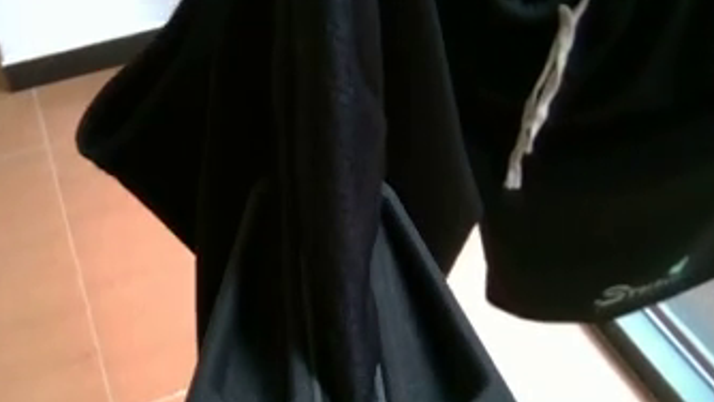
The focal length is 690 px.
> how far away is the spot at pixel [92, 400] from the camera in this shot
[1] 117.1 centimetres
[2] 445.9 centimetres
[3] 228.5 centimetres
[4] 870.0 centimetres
1
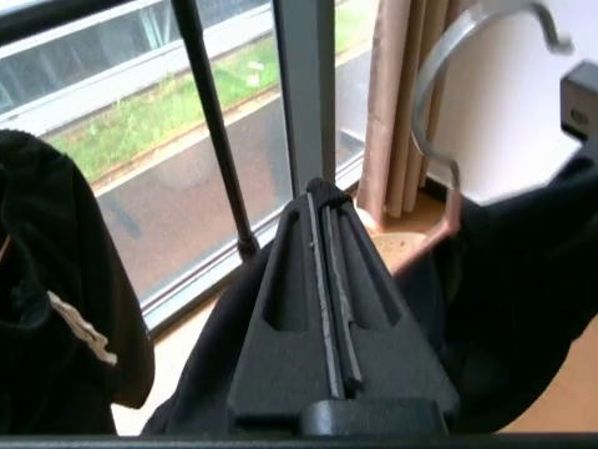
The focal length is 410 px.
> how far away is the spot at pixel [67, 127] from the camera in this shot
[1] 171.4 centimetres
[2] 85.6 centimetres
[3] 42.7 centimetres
2
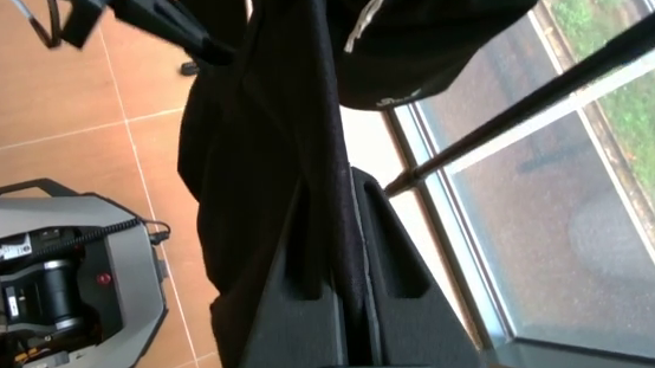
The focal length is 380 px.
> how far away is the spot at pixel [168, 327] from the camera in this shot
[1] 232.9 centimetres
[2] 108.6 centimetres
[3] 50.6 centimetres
2
